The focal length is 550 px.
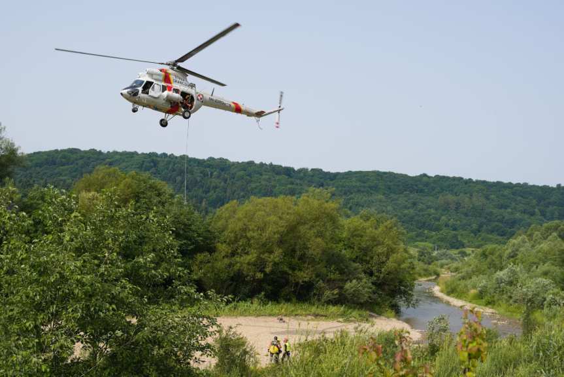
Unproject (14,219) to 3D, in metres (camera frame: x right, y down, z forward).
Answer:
(-5.69, 0.66, 11.70)

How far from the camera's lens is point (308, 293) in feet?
134

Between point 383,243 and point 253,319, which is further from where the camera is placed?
point 383,243

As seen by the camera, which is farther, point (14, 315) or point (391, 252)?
point (391, 252)

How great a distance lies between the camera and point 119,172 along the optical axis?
150 ft

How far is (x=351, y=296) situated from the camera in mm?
40062

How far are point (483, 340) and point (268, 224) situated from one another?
109 feet

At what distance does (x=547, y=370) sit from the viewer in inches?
638

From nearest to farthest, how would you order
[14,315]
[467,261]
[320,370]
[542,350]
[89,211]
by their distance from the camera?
[14,315] → [320,370] → [542,350] → [89,211] → [467,261]

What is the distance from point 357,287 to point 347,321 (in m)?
4.82

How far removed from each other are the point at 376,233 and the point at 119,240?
3436cm

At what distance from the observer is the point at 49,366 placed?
35.6ft

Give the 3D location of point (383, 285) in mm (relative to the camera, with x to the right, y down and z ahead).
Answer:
(8253, 7854, 44812)

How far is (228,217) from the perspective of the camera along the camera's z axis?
1638 inches

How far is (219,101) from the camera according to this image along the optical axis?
21.6m

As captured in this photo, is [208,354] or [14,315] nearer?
[14,315]

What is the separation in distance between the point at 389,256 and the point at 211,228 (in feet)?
48.5

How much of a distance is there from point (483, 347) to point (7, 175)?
5023cm

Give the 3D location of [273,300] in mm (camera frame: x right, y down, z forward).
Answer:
(-611, 8015, 39562)

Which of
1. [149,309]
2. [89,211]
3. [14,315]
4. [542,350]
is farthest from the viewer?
[89,211]

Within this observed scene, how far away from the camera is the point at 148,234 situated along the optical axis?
44.2 feet

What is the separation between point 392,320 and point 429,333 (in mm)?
19035

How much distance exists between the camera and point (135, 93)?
1862 cm
